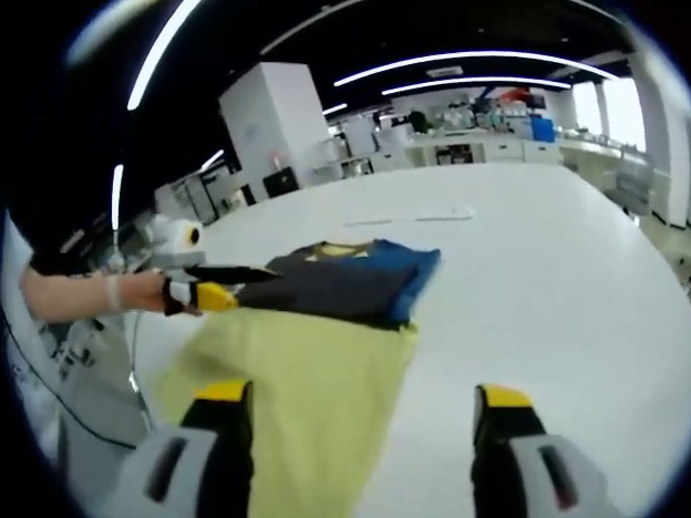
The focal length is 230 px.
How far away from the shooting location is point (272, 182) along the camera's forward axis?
2.666 m

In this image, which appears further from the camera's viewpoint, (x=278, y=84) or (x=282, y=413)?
(x=278, y=84)

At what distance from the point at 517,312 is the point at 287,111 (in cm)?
315.5

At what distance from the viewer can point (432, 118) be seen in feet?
16.278

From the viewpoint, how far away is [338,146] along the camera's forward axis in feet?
8.328

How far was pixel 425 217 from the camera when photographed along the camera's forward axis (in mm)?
473

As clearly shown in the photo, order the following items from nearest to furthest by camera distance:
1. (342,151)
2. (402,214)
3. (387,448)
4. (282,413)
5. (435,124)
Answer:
1. (387,448)
2. (282,413)
3. (402,214)
4. (342,151)
5. (435,124)

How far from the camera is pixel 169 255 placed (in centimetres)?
24.6

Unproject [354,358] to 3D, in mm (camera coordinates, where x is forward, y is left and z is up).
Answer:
(221, -9, -100)

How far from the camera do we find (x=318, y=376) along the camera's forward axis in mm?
212

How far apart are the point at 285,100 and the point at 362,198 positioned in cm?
266.6

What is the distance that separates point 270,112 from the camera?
2.388 metres

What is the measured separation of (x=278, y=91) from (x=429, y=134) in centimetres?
327.8

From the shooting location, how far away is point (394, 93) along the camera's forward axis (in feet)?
17.167

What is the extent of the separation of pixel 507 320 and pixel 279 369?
0.256 meters

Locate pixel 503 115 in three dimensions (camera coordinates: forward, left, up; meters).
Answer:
(3.853, -3.670, 3.576)

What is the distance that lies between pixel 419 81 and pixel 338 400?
689.8cm

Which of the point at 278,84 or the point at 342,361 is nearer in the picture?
the point at 342,361

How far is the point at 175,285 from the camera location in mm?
237

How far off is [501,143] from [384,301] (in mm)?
2273

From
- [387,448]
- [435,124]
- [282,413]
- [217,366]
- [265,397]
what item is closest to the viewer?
[387,448]

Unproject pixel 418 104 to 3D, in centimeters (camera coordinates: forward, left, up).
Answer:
(514.6, -188.3, 428.9)

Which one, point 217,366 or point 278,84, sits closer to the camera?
point 217,366
